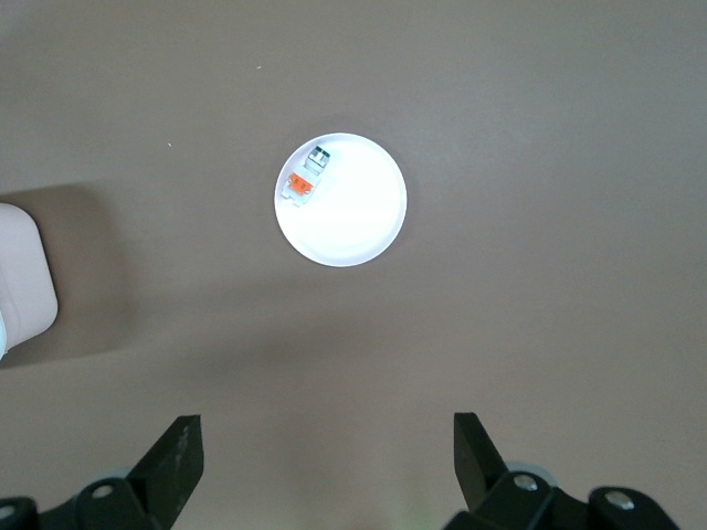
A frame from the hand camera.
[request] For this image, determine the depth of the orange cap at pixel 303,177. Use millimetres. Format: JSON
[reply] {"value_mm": 581}
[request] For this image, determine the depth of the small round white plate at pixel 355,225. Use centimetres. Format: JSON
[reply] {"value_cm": 61.5}
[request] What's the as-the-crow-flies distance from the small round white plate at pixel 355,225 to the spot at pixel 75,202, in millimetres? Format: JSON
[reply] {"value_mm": 412}
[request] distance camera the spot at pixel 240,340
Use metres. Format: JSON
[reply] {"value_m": 0.646}
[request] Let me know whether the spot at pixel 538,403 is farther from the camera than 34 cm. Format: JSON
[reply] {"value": true}
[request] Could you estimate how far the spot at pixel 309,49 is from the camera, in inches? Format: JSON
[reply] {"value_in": 23.0}
